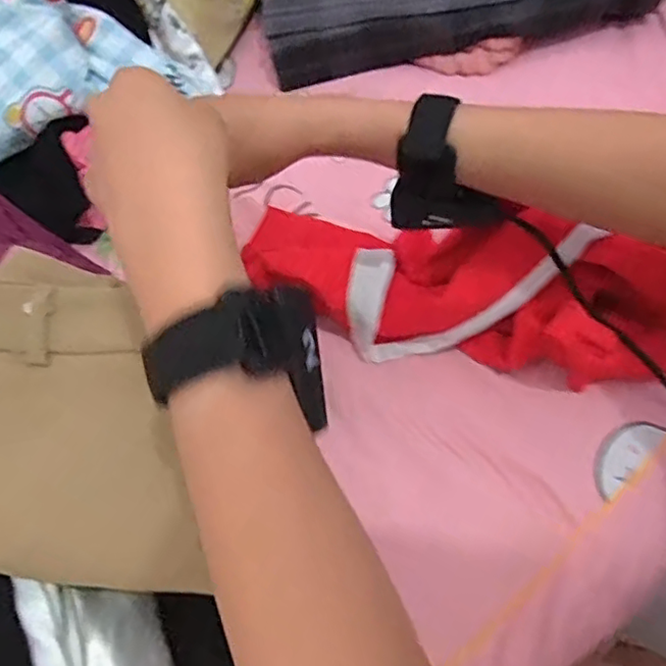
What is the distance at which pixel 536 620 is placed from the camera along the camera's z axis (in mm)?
398

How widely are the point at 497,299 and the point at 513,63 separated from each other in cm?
30.4

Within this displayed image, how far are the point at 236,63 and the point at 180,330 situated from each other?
22.36 inches

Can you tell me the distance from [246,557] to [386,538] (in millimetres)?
247

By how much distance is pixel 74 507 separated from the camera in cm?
33.5

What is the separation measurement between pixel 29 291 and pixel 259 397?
19.9 cm

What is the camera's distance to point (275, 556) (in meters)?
0.20

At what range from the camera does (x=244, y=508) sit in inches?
7.93

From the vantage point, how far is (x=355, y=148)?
370 mm

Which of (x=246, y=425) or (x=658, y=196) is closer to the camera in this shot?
(x=246, y=425)

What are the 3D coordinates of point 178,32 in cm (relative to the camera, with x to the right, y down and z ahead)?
(-15.4, -30.3, 61.5)

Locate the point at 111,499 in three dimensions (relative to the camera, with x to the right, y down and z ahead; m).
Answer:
(-0.118, 0.089, 0.335)

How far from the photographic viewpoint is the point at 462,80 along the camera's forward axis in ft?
2.01

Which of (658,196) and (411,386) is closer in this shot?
(658,196)

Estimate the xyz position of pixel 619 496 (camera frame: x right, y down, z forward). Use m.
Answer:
(0.195, 0.111, 0.408)

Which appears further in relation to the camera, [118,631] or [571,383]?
[571,383]

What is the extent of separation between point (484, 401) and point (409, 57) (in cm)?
38.2

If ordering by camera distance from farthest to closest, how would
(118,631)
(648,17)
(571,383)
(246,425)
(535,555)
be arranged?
(648,17)
(571,383)
(535,555)
(118,631)
(246,425)

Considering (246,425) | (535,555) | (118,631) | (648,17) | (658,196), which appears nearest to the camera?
(246,425)

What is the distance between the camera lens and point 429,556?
417mm

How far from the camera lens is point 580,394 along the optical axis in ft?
1.45

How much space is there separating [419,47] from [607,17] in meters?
0.19

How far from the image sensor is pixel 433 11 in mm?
602
